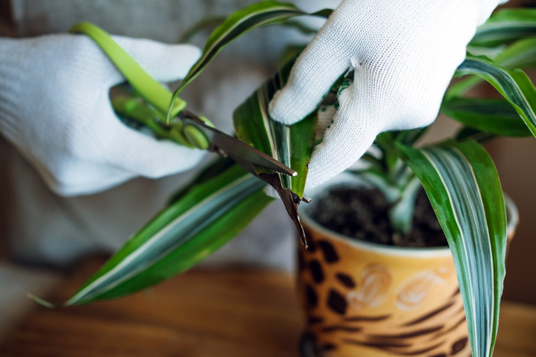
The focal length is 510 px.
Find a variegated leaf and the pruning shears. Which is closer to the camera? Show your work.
Variegated leaf: at (179, 234), depth ≈ 36.4 cm
Pruning shears: at (182, 117), depth ≈ 32.0 cm
Depths: 32.0 < 36.4
Answer: pruning shears
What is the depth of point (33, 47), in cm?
36.2
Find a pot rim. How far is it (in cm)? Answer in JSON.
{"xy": [386, 248], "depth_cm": 33.8}
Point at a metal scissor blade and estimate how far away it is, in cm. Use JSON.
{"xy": [238, 148], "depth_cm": 27.1}
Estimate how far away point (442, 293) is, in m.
0.347
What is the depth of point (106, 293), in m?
0.348
